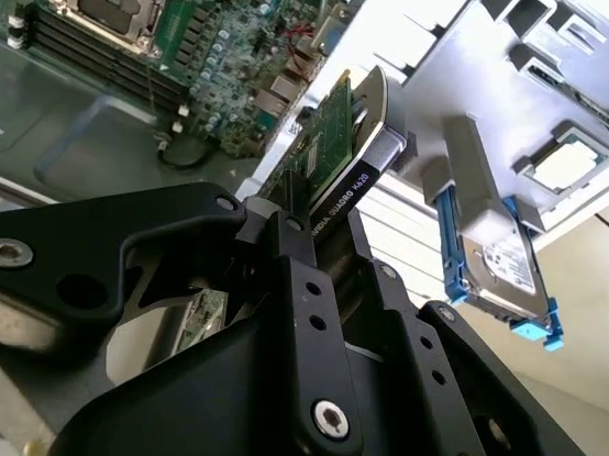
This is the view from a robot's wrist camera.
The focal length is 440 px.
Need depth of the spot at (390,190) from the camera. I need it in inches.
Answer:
It's 18.8 inches away.
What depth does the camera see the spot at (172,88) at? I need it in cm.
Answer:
Close to 38.7 centimetres.
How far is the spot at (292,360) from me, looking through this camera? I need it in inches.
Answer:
2.7 inches, roughly.
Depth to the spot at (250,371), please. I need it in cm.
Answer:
Depth: 7.4 centimetres.
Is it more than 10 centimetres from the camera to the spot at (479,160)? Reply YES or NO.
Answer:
YES
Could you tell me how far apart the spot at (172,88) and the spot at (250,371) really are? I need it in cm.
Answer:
Around 36.4 centimetres, point to point.
